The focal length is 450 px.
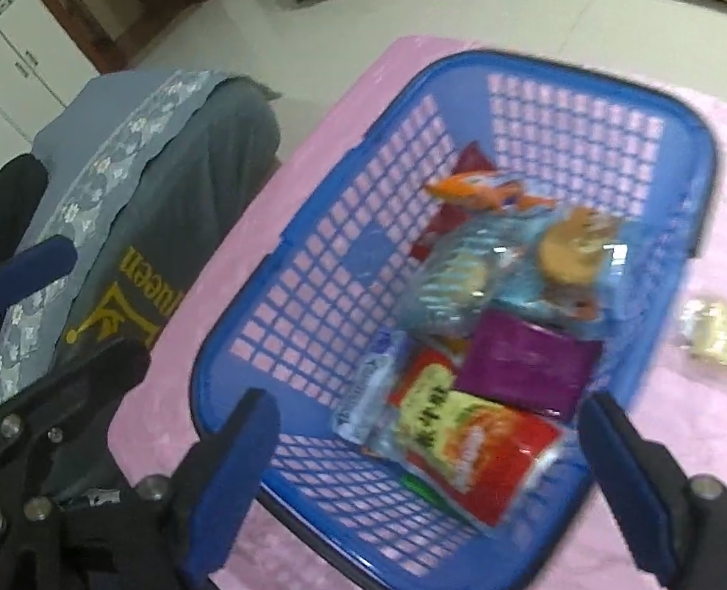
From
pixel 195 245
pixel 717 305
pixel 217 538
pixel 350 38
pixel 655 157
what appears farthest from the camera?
pixel 350 38

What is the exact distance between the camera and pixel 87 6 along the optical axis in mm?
2468

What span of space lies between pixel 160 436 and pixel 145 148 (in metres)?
0.47

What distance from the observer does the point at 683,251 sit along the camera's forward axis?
149 millimetres

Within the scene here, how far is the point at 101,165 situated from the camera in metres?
0.66

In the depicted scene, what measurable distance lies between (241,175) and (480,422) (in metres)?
0.58

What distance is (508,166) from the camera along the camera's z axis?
302 millimetres

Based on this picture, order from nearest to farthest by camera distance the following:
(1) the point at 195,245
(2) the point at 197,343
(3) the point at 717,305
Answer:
(3) the point at 717,305 → (2) the point at 197,343 → (1) the point at 195,245

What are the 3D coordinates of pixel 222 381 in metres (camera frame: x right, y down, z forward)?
(-0.072, 0.044, 0.218)

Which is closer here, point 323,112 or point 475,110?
point 475,110

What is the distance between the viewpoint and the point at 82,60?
1860 mm

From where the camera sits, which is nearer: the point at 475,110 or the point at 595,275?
the point at 595,275

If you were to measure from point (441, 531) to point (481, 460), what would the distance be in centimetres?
4.5

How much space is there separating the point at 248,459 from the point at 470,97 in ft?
0.82

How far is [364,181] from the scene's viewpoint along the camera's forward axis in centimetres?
24.9

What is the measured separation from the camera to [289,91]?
1348 mm

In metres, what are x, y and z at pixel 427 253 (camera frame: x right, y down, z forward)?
(0.043, -0.028, 0.302)

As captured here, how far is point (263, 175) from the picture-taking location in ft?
2.44

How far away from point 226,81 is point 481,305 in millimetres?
610

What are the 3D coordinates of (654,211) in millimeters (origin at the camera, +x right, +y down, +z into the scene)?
(172, -49, 225)

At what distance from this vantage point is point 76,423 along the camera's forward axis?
9.9cm

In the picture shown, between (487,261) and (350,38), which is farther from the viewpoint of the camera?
(350,38)

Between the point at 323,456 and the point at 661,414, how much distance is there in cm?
20.8
